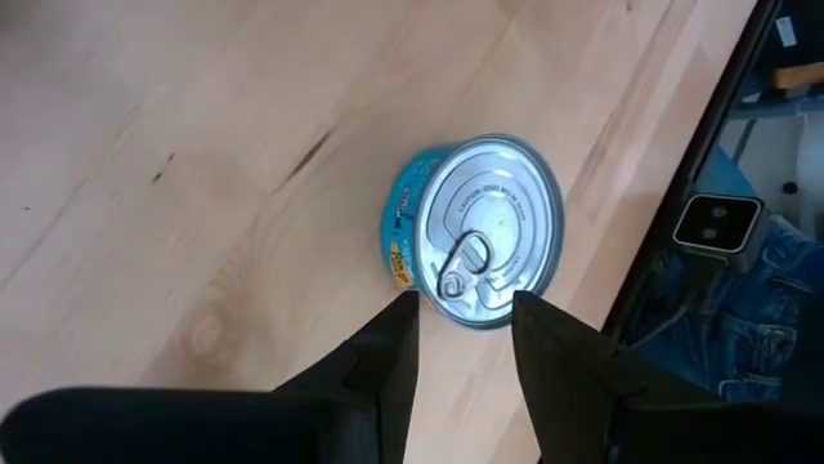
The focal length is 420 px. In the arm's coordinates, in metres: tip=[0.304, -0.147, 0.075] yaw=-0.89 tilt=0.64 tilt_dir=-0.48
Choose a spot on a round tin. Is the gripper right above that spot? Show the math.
Round tin: pixel (473, 213)
Going straight down, the gripper lands at: (329, 264)
Error right in the picture ≈ 0.052 m
Error up in the picture ≈ 0.022 m
Picture right, in the arm's axes = (cos(yaw), sin(yaw)) = (cos(-0.89), sin(-0.89)) = (0.629, -0.777)
Picture up, in the arm's axes = (-sin(yaw), cos(yaw)) = (0.777, 0.629)
Move = error right · picture right + error up · picture up = 0.052 · (0.629, -0.777) + 0.022 · (0.777, 0.629) = (0.050, -0.027) m
Target = tip + move = (0.304, -0.147) + (0.050, -0.027) = (0.354, -0.174) m
Length of the move = √(0.050² + (-0.027)²) = 0.057 m
Lined up (within 0.02 m)? 0.057 ≥ 0.02, so no
